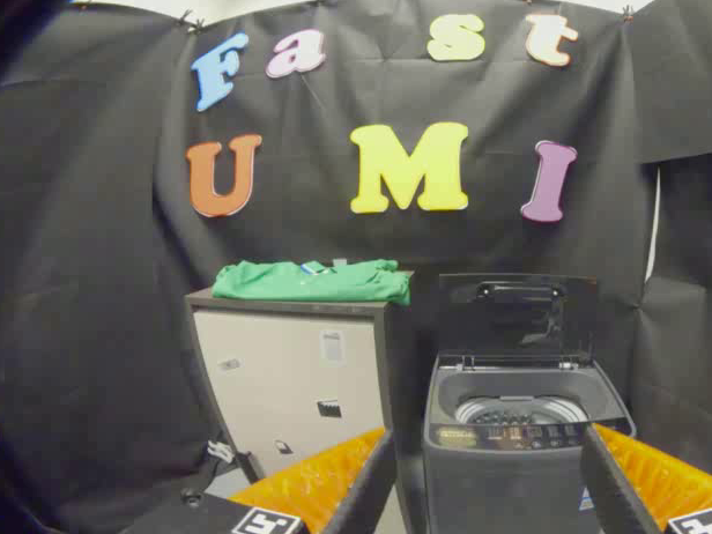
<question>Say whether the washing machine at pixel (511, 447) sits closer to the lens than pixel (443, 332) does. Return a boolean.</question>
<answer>true</answer>
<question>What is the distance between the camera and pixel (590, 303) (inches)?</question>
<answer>Pixel (590, 303) sits about 25.7 inches away.</answer>
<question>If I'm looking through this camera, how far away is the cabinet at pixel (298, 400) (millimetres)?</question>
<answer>I'd estimate 611 millimetres.</answer>
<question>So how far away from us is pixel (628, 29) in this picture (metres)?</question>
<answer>Roughly 0.765 metres from the viewpoint.</answer>
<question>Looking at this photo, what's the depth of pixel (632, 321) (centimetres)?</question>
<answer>About 89.1 centimetres.</answer>
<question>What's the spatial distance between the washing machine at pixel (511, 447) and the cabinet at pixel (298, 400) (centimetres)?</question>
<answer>36.5 centimetres</answer>
